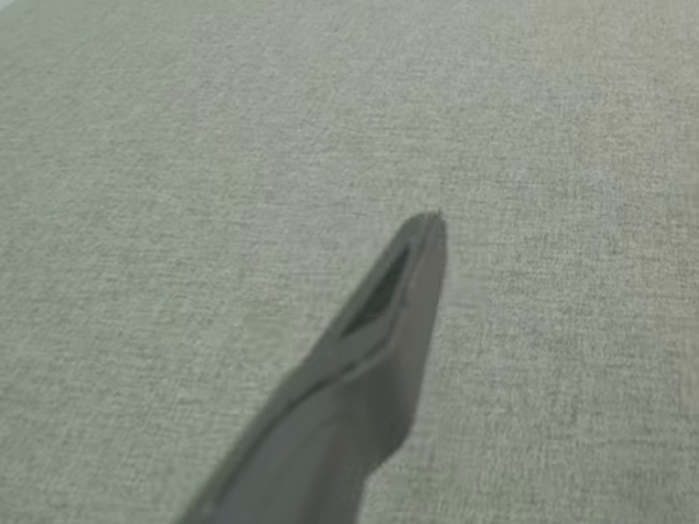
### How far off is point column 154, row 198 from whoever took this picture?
263 millimeters.

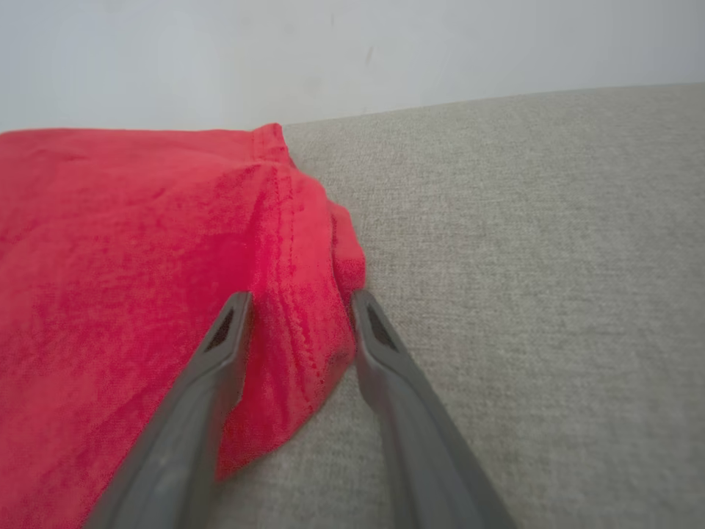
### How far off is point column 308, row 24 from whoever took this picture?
372 millimeters.

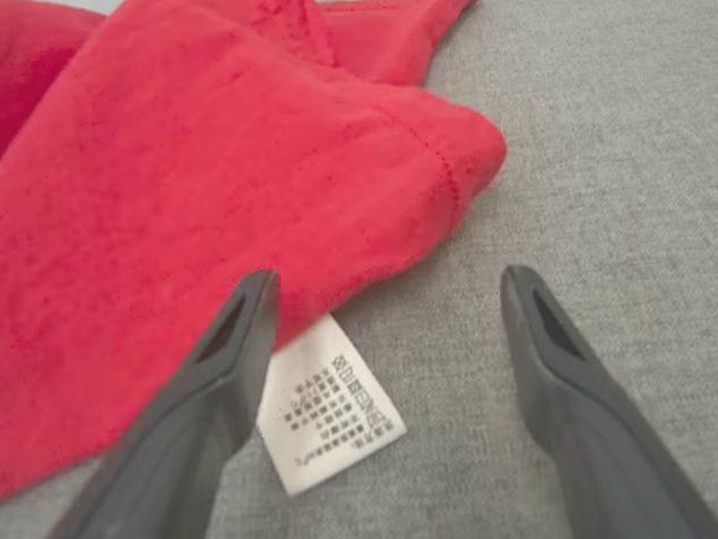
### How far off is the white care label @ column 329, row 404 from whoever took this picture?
119 millimeters.

